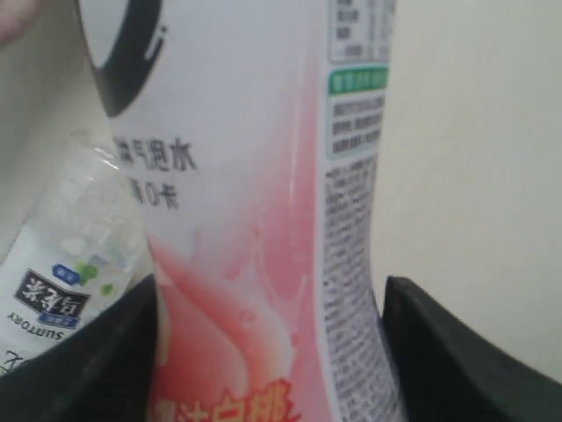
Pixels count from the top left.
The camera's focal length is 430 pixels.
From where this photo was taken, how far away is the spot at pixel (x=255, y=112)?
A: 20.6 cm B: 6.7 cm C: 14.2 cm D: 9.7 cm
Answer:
B
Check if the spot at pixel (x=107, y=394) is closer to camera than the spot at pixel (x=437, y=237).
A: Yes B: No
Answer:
A
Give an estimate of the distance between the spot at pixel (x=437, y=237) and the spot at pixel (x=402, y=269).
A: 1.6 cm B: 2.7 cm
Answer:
B
